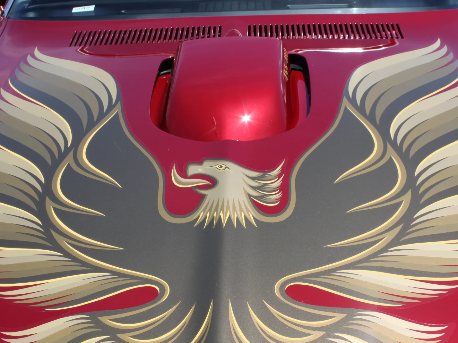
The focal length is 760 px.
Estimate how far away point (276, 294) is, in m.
1.429
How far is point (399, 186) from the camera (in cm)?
163.0
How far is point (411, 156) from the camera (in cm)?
170.0
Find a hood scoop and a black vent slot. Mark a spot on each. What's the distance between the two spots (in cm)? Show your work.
Hood scoop: pixel (231, 91), depth ≈ 190.4 cm
Black vent slot: pixel (326, 30), depth ≈ 217.3 cm
Gap in the image plane ≈ 35.1 cm
Depth gap = 217.3 − 190.4 = 26.9 cm
Straight-line distance = √(gap in the image plane² + depth gap²) = √(35.1² + 26.9²) = 44.2 cm
